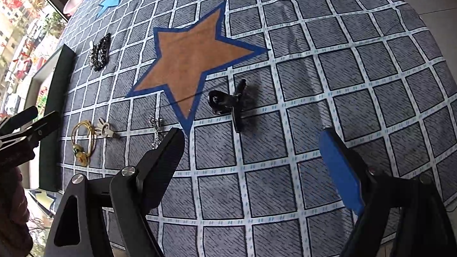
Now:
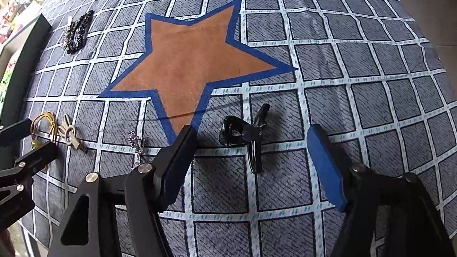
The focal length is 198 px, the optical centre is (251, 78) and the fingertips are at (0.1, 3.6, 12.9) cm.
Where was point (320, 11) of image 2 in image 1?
out of view
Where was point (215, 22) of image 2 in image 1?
[206, 25]
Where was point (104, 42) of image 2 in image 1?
[124, 56]
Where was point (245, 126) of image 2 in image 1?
[226, 97]
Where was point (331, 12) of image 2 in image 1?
out of view
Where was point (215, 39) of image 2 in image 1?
[207, 39]
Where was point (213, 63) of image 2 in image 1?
[206, 57]
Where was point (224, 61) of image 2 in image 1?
[214, 53]
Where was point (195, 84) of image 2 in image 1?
[194, 74]
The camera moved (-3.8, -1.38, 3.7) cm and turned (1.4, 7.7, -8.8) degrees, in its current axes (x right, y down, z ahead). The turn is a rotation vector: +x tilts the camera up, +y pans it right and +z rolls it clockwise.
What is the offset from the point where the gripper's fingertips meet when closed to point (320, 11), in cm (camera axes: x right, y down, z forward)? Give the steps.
Match in image 1: out of view, so can't triangulate
Depth ≈ 18.4 cm
Right of the camera ≈ 7.0 cm
Down from the camera ≈ -6.8 cm
Offset = (right, down, depth) − fingertips = (7.0, -6.8, 18.4) − (0.1, 3.6, 12.9) = (6.9, -10.4, 5.5) cm
If I closed now, would that point be between the fingertips? no
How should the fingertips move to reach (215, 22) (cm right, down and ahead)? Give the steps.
Match in image 1: (206, 25)
Lens distortion: small
With the camera's turn undone = (206, 25) rotated by (-1.4, -7.7, 8.8) degrees = (186, 20)
Disparity in x = 186 − 215 = -29 px
Pixels from centre = 186 − 251 = -65 px
Depth = (focal length × move right − pixels from centre × move ahead) ÷ disparity = (198 × (-3.8) − (-65) × 3.7) ÷ (-29) = (-752.4 − (-240.5)) ÷ (-29) = -511.9 ÷ (-29) = 17.7 cm
Right of the camera ≈ -3.3 cm
Down from the camera ≈ -5.2 cm
Offset = (right, down, depth) − fingertips = (-3.3, -5.2, 17.7) − (0.1, 3.6, 12.9) = (-3.4, -8.8, 4.8) cm
If I closed now, would that point be between the fingertips? no
